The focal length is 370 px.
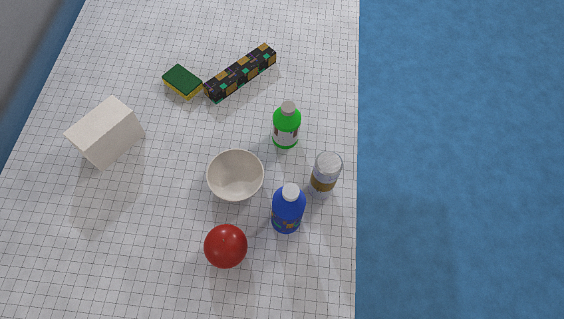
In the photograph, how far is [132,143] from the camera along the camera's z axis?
836 mm

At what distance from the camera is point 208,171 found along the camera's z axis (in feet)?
2.550

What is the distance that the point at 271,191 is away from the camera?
0.805 metres

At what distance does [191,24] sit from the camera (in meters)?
1.012

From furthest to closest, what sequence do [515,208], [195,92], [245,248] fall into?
[515,208]
[195,92]
[245,248]

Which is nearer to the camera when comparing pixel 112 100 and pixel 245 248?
pixel 245 248

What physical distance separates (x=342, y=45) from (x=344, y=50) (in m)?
0.017

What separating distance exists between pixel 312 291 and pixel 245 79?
0.516 m

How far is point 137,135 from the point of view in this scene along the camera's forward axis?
0.832 meters

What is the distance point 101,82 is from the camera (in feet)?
2.999

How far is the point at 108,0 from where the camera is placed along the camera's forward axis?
1.038 m

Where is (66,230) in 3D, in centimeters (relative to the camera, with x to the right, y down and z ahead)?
(-43.5, 14.3, 74.8)

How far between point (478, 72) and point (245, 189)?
1940mm

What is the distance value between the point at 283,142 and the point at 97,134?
0.382 m

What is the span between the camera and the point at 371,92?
2081 millimetres

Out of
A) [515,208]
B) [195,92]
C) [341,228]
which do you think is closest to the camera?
[341,228]

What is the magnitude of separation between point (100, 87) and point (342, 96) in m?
0.597

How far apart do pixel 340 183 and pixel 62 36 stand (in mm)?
853

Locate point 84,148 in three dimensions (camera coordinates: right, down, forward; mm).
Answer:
(-387, -21, 726)

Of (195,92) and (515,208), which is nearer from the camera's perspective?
(195,92)

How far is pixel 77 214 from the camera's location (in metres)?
0.764

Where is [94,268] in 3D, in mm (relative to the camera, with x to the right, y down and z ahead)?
(-363, 211, 717)
